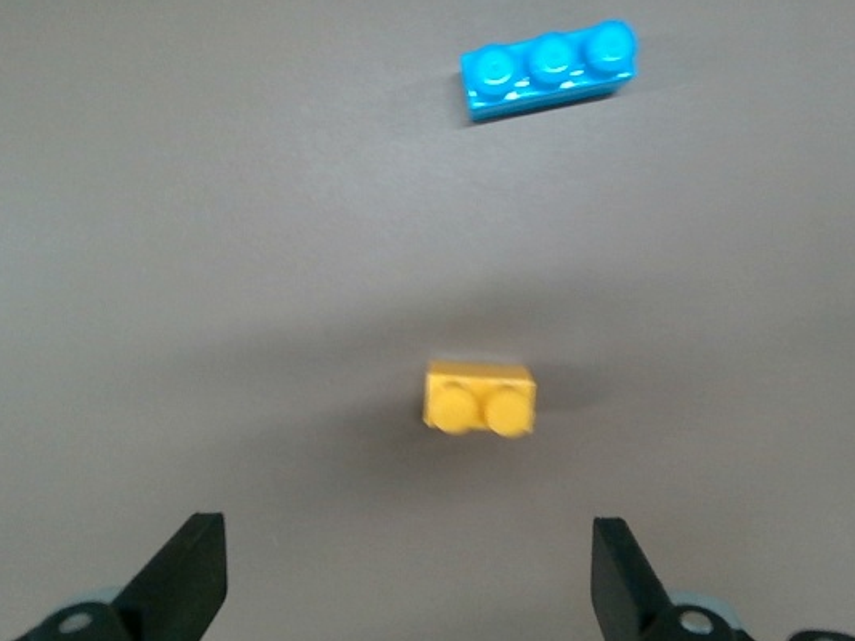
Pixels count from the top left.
the longer blue block at (559, 68) in-plane end effector correction (millimetres; positive means right and up): (67, 168)
the yellow block at (469, 396) range from camera (millimetres): 354
the longer blue block at (559, 68) approach depth from the jaw tips (millimetres): 180
